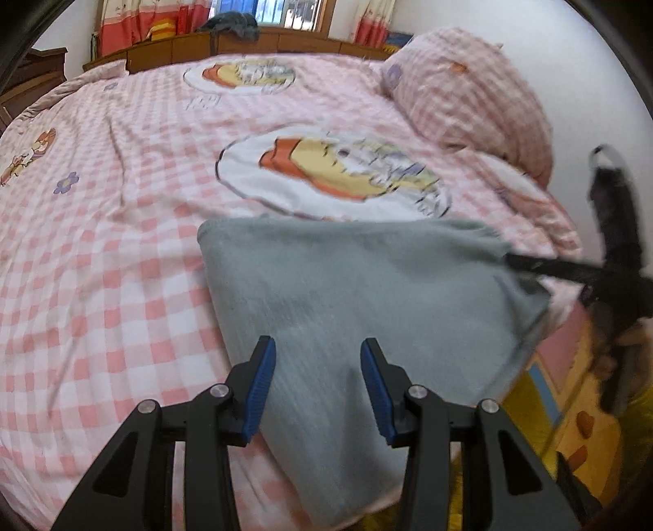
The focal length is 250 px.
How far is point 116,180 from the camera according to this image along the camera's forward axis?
239 millimetres

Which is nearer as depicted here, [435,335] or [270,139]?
[435,335]

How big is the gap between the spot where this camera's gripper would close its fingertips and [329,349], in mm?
10

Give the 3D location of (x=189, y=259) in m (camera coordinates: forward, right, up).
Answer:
(0.178, -0.099, 0.014)

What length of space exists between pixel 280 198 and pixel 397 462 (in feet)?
0.79

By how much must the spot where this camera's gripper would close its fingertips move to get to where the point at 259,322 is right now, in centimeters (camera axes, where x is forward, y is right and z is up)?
(0.3, -3.1, 1.0)

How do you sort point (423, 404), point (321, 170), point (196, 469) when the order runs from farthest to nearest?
1. point (321, 170)
2. point (423, 404)
3. point (196, 469)

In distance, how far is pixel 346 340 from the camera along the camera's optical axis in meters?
0.14

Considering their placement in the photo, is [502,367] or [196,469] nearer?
[196,469]

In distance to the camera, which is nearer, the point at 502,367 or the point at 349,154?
the point at 502,367

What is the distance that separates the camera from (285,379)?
11.7cm

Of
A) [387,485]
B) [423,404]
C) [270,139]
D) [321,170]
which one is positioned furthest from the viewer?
[270,139]

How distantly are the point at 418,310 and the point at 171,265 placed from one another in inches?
7.45

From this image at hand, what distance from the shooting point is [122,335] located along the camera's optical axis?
129 mm

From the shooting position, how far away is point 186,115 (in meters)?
0.38

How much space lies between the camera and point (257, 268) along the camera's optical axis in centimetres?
15.3

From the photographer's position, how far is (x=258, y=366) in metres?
0.09

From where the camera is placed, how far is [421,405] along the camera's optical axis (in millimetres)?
67

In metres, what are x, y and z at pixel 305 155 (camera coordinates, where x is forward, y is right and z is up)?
(0.322, -0.014, 0.173)

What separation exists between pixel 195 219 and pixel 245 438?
197 millimetres

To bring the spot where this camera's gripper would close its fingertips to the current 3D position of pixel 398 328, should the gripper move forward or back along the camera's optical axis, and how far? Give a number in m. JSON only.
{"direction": "forward", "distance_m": 0.026}

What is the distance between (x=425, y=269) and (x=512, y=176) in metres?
0.44

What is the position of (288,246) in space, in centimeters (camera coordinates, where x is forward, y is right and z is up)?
(17.1, -1.9, 2.2)

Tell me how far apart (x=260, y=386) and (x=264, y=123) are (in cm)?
41.9

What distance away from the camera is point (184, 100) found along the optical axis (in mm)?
444

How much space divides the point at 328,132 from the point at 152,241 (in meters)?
0.34

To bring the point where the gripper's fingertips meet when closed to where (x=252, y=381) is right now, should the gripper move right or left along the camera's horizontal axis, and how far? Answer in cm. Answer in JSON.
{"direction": "left", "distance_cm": 2.3}
